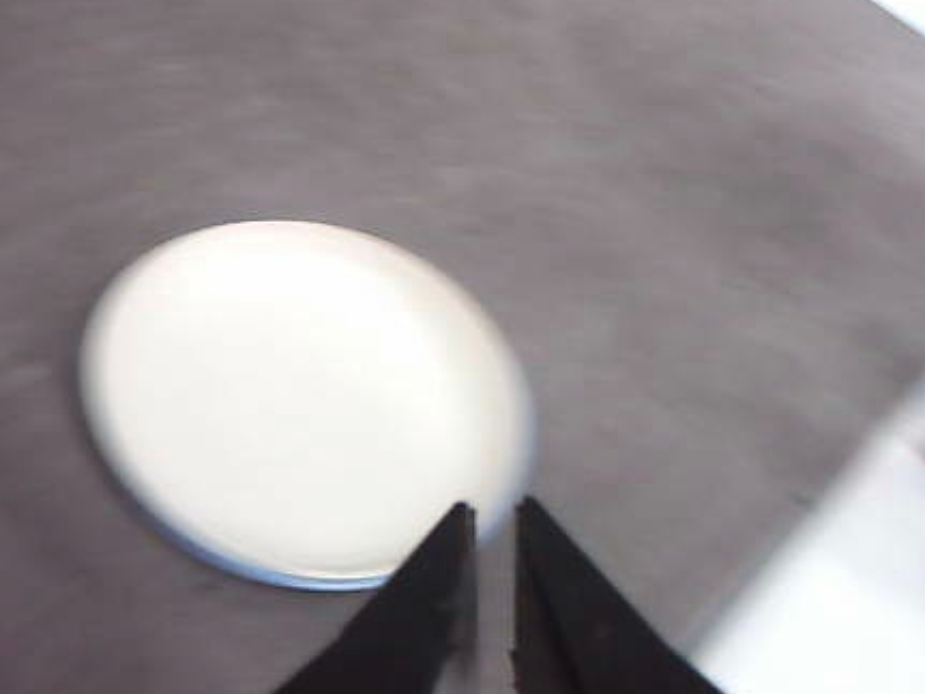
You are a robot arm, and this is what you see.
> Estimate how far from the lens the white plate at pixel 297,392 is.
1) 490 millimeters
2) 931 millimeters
1)
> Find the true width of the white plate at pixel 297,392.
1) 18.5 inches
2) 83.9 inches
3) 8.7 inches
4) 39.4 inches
3)
